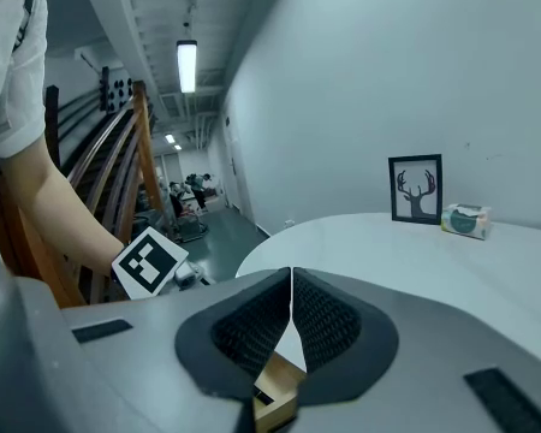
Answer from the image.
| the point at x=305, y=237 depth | 57cm |
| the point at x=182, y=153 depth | 436cm |
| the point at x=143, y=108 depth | 187cm |
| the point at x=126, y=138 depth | 161cm |
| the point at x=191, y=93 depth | 250cm |
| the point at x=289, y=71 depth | 94cm |
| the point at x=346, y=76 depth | 59cm |
